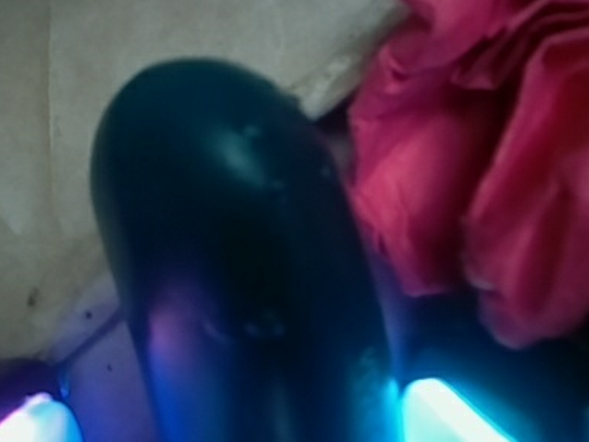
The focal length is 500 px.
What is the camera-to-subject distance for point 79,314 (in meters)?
0.058

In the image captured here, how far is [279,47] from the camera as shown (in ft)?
0.199

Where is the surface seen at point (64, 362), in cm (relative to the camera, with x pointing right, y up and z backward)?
(-2.9, -1.8, -6.0)

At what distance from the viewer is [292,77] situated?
61 mm

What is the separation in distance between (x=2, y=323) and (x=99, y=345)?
0.042 feet

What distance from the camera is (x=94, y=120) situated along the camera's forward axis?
0.059 m

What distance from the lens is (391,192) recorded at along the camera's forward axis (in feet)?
0.223

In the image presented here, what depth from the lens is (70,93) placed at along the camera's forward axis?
0.059 meters

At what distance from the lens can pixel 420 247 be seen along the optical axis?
0.068m

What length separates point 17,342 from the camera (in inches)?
2.28

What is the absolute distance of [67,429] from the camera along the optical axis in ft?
0.196

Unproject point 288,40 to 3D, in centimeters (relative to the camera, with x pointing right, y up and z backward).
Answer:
(-0.1, 2.2, -6.1)

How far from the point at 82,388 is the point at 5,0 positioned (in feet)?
0.169

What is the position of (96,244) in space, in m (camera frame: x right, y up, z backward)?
(-0.024, -0.003, -0.059)
